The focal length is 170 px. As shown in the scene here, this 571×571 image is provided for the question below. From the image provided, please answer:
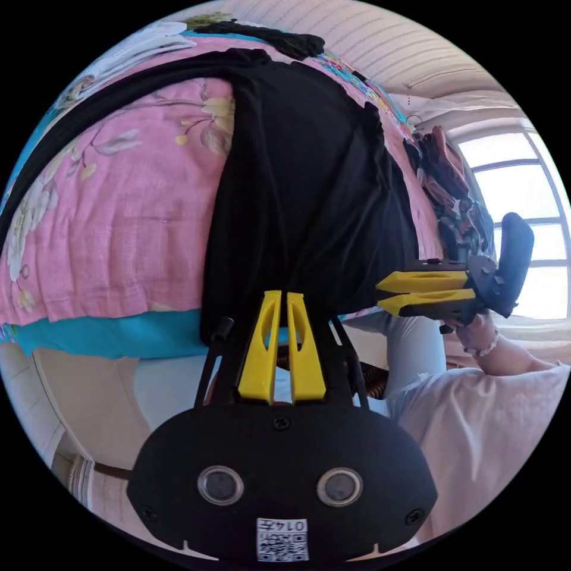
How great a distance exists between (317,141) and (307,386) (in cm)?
24.8

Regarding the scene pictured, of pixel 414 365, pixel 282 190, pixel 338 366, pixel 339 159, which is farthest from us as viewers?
pixel 414 365

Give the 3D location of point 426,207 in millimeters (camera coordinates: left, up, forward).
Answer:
(-480, 288, 408)

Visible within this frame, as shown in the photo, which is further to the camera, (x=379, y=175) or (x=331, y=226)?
(x=379, y=175)

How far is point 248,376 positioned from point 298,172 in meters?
0.181

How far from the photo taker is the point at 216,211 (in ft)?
0.359

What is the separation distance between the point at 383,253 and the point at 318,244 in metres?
0.127

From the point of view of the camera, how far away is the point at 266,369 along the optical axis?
68mm

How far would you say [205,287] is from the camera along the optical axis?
0.115 m

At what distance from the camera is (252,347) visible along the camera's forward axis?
0.078 m

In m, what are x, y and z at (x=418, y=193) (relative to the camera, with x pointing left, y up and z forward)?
(-0.411, 0.305, 0.370)

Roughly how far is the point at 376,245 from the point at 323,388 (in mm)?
206

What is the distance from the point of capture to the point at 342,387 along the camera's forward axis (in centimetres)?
6.1

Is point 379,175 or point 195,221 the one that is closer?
point 195,221

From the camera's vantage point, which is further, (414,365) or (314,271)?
(414,365)

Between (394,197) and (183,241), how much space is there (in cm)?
34.0

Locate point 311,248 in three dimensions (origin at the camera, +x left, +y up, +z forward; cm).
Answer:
(-2.3, 4.1, 15.7)

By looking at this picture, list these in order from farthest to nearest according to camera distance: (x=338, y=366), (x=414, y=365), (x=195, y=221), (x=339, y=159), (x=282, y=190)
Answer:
(x=414, y=365) > (x=339, y=159) > (x=282, y=190) > (x=195, y=221) > (x=338, y=366)

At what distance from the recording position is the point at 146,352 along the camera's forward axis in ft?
0.356

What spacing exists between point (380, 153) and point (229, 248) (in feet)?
1.172

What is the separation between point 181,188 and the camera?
0.312 ft

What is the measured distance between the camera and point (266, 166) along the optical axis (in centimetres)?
12.3

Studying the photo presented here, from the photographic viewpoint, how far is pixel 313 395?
5.9 cm
